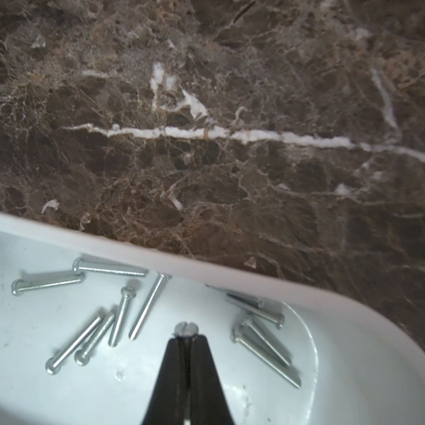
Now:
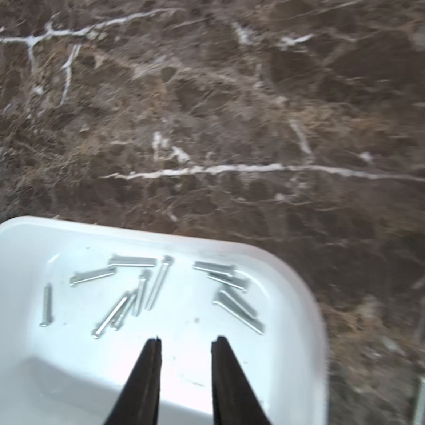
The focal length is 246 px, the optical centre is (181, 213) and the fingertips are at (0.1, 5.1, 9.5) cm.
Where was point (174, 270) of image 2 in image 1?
[173, 284]
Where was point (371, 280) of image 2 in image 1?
out of view
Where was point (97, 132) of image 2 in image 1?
[60, 52]
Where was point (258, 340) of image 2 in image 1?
[291, 394]
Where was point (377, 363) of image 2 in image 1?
out of view
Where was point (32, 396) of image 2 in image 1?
out of view
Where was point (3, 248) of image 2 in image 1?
out of view
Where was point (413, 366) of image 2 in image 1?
out of view
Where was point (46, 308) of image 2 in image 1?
out of view
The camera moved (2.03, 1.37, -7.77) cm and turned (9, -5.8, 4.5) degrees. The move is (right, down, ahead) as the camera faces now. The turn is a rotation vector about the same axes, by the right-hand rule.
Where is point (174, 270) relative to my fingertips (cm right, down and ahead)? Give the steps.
Match in image 1: (173, 284)
Lens distortion: small
With the camera's turn undone = (173, 284) rotated by (-9, 5.8, -4.5) degrees = (206, 328)
Parallax in y = 328 - 270 = 58 px
Pixels from centre = 328 - 213 = 115 px
Depth = (focal length × move down - pixels from centre × move ahead) / parallax = (246 × 1.37 - 115 × (-7.77)) / 58 = (337.02 - (-893.55)) / 58 = 1230.57 / 58 = 21.2 cm
Right of the camera ≈ -0.7 cm
Down from the camera ≈ 4.6 cm
From the fingertips = (right, down, depth) - fingertips = (-0.7, 4.6, 21.2) - (0.1, 5.1, 9.5) = (-0.8, -0.5, 11.7) cm
Would closing now pinch that exact spot? no
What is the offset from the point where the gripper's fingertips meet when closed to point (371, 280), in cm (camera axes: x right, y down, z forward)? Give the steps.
Match in image 1: out of view, so can't triangulate
Estimated depth ≈ 18.1 cm
Right of the camera ≈ 14.0 cm
Down from the camera ≈ 4.6 cm
From the fingertips = (right, down, depth) - fingertips = (14.0, 4.6, 18.1) - (0.1, 5.1, 9.5) = (13.9, -0.5, 8.6) cm
Would closing now pinch that exact spot? no
